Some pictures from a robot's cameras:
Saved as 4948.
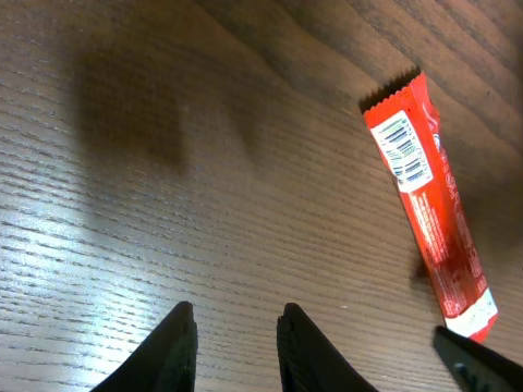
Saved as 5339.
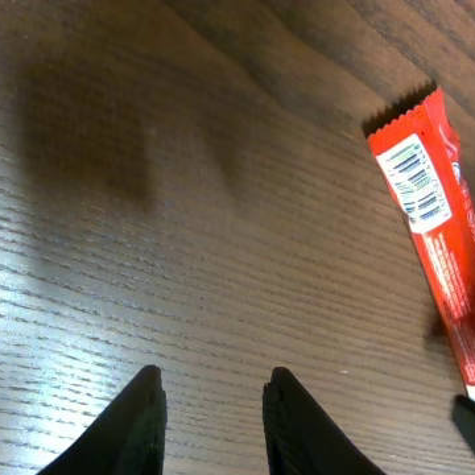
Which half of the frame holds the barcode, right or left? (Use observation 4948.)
right
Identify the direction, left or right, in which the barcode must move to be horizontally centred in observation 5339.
left
